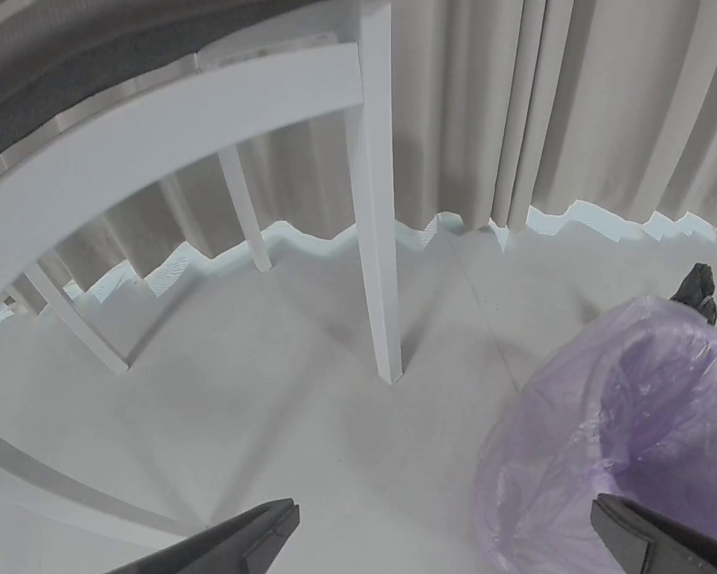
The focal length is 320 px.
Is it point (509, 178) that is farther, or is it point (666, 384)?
point (509, 178)

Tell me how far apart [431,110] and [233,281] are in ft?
1.632

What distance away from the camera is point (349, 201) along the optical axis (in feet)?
2.229

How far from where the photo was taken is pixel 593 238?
0.660m

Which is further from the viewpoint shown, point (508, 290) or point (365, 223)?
point (508, 290)

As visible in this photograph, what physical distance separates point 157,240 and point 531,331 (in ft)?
2.558

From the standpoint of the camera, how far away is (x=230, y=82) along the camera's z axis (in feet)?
0.484

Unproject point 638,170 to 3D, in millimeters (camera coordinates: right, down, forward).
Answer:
(649, -321, 575)

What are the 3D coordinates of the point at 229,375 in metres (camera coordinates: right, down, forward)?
(-0.209, 0.132, 0.492)

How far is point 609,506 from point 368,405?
1.257 feet

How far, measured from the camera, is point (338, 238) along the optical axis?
28.76 inches

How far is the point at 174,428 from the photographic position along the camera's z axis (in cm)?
43.4

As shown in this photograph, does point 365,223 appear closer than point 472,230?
Yes

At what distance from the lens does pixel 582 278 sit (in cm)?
55.7

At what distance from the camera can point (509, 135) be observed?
0.531 metres

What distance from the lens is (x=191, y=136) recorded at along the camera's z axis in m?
0.150

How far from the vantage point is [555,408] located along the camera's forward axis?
6.79 inches

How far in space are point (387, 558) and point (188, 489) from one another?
28.0 centimetres

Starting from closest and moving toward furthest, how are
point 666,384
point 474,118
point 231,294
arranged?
1. point 666,384
2. point 474,118
3. point 231,294

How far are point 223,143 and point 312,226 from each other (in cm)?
52.1

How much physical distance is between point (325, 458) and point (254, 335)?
25.6 centimetres

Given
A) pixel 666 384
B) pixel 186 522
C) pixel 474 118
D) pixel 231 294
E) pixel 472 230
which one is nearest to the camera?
pixel 666 384

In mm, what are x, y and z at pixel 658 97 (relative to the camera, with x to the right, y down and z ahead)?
(615, -466, 467)
